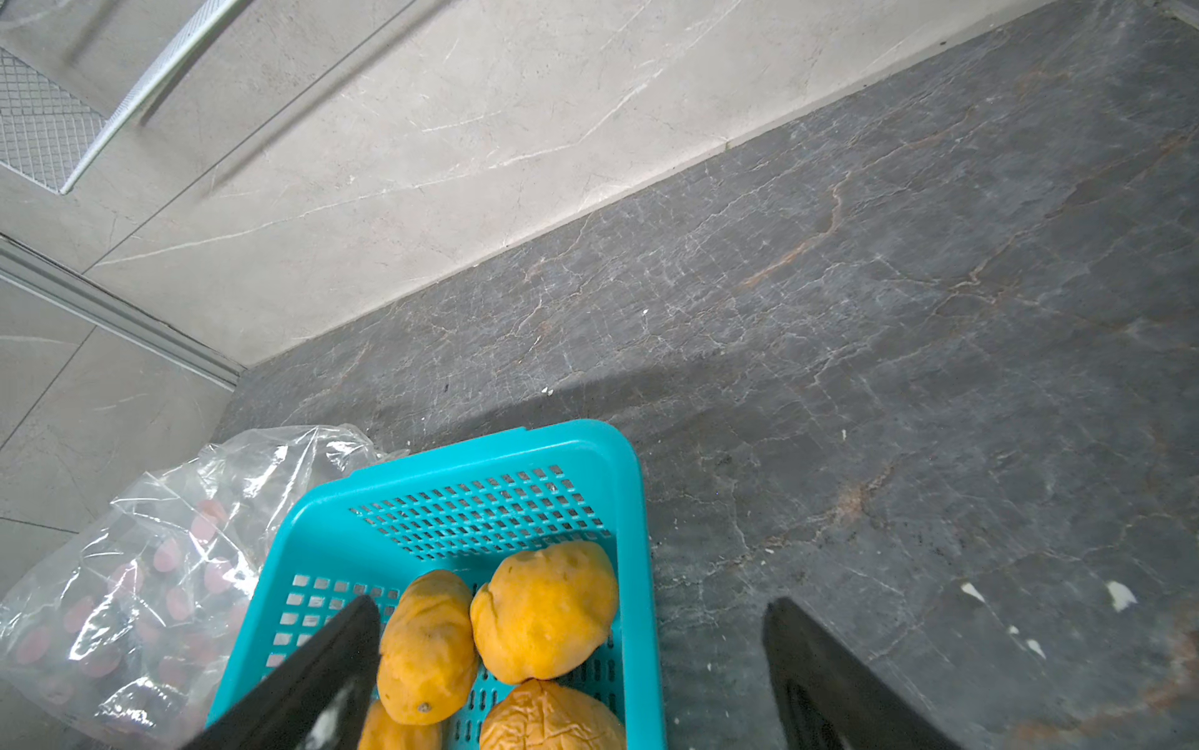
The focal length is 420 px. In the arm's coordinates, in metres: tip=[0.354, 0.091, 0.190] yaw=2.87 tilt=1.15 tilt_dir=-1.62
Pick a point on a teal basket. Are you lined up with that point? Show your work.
Teal basket: pixel (456, 506)
Where the gripper would land, going straight down: (728, 667)
Gap right in the picture ~ -0.141 m
Gap up in the picture ~ 0.080 m
Picture right, in the arm's axes = (cos(yaw), sin(yaw)) = (cos(2.87), sin(2.87)) = (-0.963, 0.268)
Picture up, in the arm's axes = (-sin(yaw), cos(yaw)) = (-0.268, -0.963)
Move = gap right * picture right + gap up * picture up = -0.141 * (-0.963, 0.268) + 0.080 * (-0.268, -0.963) = (0.114, -0.115) m
Goal = tip + move = (0.354, 0.091) + (0.114, -0.115) = (0.468, -0.024) m
Distance to move = sqrt(0.114**2 + (-0.115)**2) = 0.162 m
Lined up (within 0.02 m)? 0.162 >= 0.02, so no
